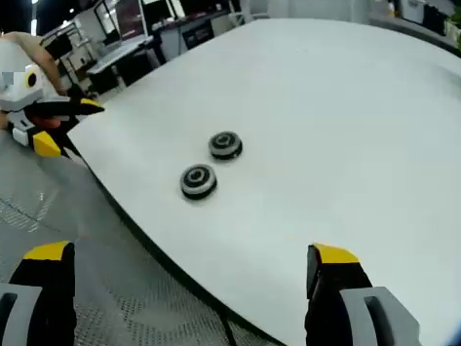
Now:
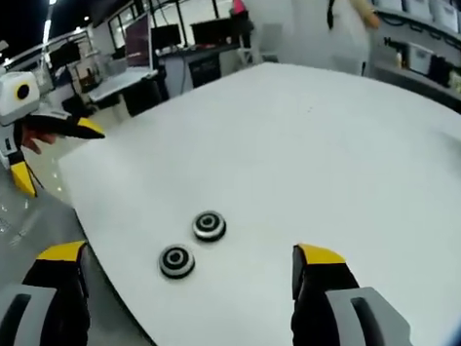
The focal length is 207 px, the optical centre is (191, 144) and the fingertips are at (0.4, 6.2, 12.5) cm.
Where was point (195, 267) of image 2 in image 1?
[216, 183]
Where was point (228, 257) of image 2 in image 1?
[246, 177]
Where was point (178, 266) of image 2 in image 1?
[200, 183]
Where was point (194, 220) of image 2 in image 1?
[210, 141]
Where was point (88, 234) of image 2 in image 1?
[103, 181]
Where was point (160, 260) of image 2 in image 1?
[181, 182]
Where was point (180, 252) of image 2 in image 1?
[201, 170]
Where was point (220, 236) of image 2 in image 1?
[237, 153]
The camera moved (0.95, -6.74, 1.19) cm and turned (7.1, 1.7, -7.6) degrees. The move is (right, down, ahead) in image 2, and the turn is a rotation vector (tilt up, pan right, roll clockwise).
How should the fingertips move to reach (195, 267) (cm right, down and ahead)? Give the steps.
In image 1: (216, 183)
Lens distortion: too large to triangulate
Depth by eye ≈ 21.6 cm
Right of the camera ≈ 0.4 cm
Down from the camera ≈ 14.6 cm
From the fingertips = (right, down, depth) - fingertips = (0.4, 14.6, 21.6) - (0.4, 6.2, 12.5) = (0.0, 8.4, 9.1) cm
Would closing now pinch that exact spot? no
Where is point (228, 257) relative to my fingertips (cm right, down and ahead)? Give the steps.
In image 1: (246, 177)
Lens distortion: too large to triangulate
Depth by eye ≈ 22.0 cm
Right of the camera ≈ 4.4 cm
Down from the camera ≈ 13.6 cm
From the fingertips = (right, down, depth) - fingertips = (4.4, 13.6, 22.0) - (0.4, 6.2, 12.5) = (4.0, 7.4, 9.5) cm
Would closing now pinch that exact spot? no
